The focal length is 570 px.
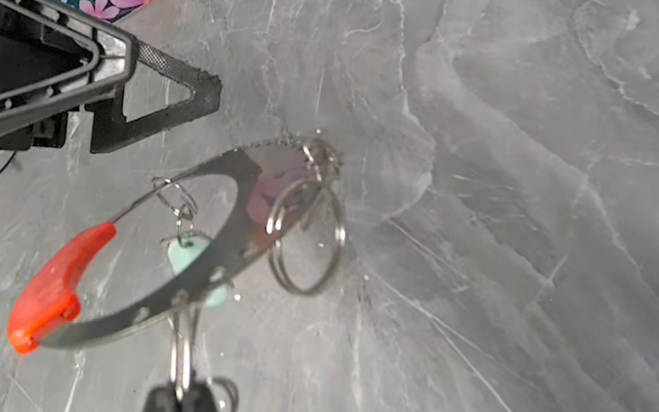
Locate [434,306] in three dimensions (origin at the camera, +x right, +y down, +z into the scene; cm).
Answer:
(6.3, 5.8, 43.4)

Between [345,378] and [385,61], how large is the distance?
274 millimetres

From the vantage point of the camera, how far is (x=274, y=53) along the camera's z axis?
1.891 ft

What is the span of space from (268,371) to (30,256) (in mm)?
230

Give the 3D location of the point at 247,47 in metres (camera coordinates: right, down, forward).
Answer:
(-0.083, -0.154, 0.585)

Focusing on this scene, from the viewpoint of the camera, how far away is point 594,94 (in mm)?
514

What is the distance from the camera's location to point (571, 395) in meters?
0.40

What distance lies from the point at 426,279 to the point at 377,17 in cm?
26.6

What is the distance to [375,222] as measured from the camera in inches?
18.43

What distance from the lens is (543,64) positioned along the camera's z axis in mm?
536

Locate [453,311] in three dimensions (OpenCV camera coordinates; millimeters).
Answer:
(75, 60, 432)

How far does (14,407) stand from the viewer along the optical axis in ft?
1.35

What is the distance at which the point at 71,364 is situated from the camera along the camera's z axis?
0.42 metres

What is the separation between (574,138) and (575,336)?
5.84 inches

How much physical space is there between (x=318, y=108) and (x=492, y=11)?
18.9 centimetres

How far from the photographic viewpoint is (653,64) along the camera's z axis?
52.6 centimetres

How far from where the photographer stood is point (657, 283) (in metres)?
0.43

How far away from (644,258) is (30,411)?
1.392ft
